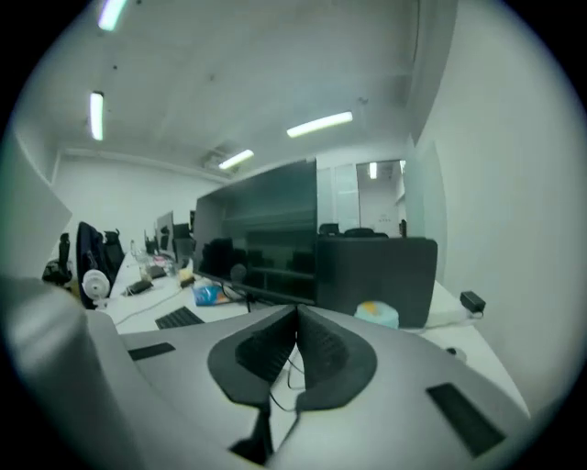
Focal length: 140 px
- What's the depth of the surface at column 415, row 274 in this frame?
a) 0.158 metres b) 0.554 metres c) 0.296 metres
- c)
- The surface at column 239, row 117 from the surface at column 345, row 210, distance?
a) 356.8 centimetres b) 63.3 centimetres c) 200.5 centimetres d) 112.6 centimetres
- a)
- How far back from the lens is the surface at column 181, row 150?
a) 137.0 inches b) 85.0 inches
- a)
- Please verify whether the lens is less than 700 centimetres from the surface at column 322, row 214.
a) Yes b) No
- a)
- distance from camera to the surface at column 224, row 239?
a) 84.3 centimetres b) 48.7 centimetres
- b)
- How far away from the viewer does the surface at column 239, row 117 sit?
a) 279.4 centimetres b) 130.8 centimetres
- a)
